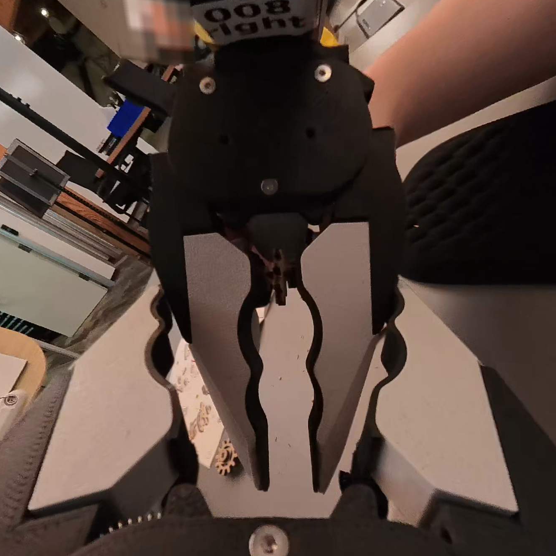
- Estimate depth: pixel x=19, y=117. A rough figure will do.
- 462 cm
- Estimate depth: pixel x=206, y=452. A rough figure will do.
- 31 cm
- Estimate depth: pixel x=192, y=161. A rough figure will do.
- 13 cm
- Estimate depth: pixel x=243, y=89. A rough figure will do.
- 13 cm
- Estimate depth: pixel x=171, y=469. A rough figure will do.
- 7 cm
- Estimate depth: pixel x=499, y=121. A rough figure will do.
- 25 cm
